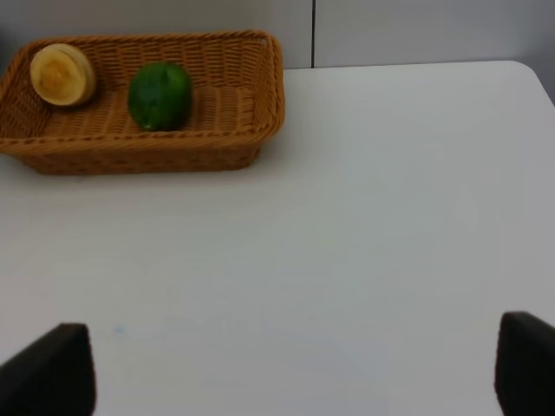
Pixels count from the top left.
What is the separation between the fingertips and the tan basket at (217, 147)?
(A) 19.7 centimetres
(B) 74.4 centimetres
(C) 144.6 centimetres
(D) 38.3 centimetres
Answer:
D
